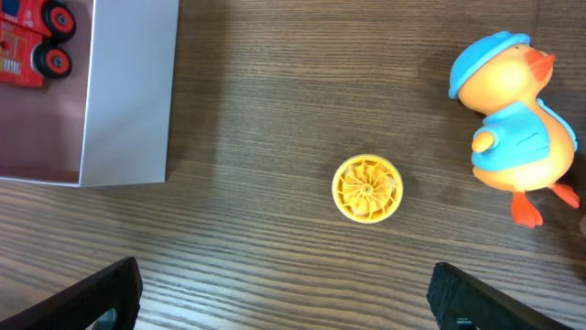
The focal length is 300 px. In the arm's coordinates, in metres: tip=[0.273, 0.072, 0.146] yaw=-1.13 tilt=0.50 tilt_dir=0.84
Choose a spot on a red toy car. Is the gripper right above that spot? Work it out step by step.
Red toy car: at (37, 21)
Spot straight below the gripper: (329, 210)
Gap right in the image ≈ -0.270 m
Gap up in the image ≈ 0.173 m
Image right, in the arm's axes = (cos(yaw), sin(yaw)) = (cos(-1.13), sin(-1.13)) = (0.427, -0.904)
Image up, in the arm's axes = (-sin(yaw), cos(yaw)) = (0.904, 0.427)
Move = gap right × image right + gap up × image up = -0.270 × (0.427, -0.904) + 0.173 × (0.904, 0.427) = (0.041, 0.318) m
New position = tip + move = (0.273, 0.072) + (0.041, 0.318) = (0.314, 0.390) m
Length of the move = √(0.041² + 0.318²) = 0.321 m
Lined up (within 0.02 m)? 0.321 ≥ 0.02, so no
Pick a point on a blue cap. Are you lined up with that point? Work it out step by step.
Blue cap: at (493, 44)
Spot straight below the gripper: (329, 210)
Gap right in the image ≈ 0.106 m
Gap up in the image ≈ 0.115 m
Image right, in the arm's axes = (cos(yaw), sin(yaw)) = (cos(-1.13), sin(-1.13)) = (0.427, -0.904)
Image up, in the arm's axes = (-sin(yaw), cos(yaw)) = (0.904, 0.427)
Move = gap right × image right + gap up × image up = 0.106 × (0.427, -0.904) + 0.115 × (0.904, 0.427) = (0.149, -0.047) m
New position = tip + move = (0.273, 0.072) + (0.149, -0.047) = (0.422, 0.025) m
Length of the move = √(0.149² + (-0.047)²) = 0.156 m
Lined up (within 0.02 m)? 0.156 ≥ 0.02, so no
